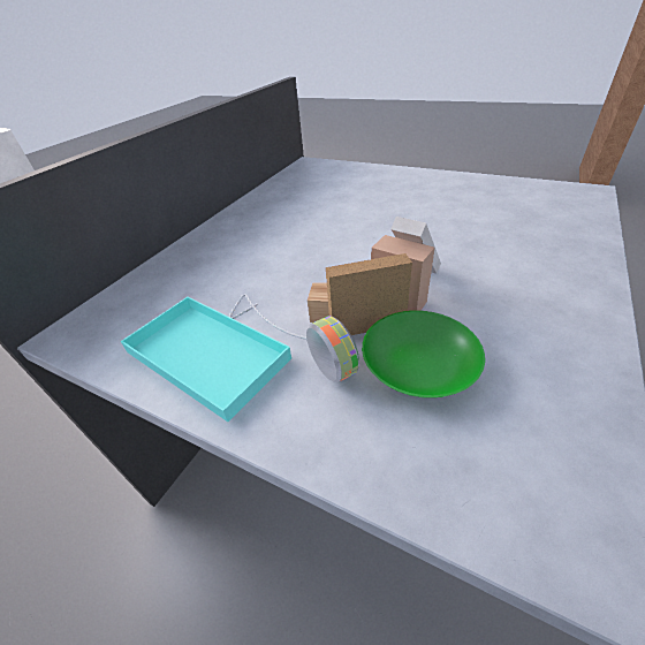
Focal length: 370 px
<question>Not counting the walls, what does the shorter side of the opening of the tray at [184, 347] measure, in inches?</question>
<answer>~4.9 inches</answer>
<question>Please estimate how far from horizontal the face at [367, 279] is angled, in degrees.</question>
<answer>~90°</answer>
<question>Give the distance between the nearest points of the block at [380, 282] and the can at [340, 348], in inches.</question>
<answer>~0.9 inches</answer>
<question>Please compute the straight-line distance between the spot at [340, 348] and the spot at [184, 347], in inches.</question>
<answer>~10.5 inches</answer>
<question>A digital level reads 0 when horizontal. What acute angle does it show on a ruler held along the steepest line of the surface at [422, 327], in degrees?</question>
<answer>~37°</answer>
